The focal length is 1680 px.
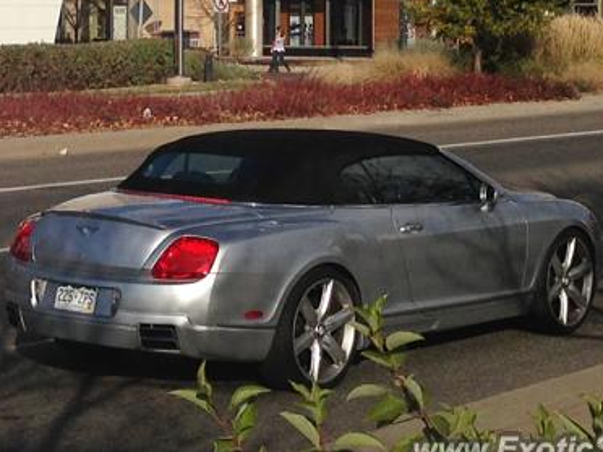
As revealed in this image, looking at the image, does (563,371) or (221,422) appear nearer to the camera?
(221,422)

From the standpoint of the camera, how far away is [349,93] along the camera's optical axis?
33.5 meters

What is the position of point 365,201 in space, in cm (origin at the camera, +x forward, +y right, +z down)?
(976, 37, -14)

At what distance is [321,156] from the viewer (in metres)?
9.78

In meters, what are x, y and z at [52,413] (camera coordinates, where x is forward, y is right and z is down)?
(8.67, -1.29, 0.97)

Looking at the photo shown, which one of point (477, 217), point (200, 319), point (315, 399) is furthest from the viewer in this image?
point (477, 217)

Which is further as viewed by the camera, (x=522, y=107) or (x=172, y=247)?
(x=522, y=107)

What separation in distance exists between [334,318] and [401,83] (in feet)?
86.6

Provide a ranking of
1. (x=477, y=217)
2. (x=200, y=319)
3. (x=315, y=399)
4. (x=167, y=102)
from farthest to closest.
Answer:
(x=167, y=102) > (x=477, y=217) > (x=200, y=319) > (x=315, y=399)

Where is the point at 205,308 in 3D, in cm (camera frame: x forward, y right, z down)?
(874, -50, 43)

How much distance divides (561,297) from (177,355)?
3.12 metres

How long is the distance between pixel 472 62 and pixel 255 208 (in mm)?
30145

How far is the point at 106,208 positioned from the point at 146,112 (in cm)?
2033

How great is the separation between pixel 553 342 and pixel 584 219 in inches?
35.2

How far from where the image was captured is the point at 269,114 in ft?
101

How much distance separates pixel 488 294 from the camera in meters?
10.4

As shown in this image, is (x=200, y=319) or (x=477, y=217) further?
(x=477, y=217)

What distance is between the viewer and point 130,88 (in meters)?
40.9

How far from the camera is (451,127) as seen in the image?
3043 centimetres

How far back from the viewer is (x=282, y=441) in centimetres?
816

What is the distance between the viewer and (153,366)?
984cm

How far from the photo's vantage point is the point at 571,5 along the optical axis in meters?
69.0

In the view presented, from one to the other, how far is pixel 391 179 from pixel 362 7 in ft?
208
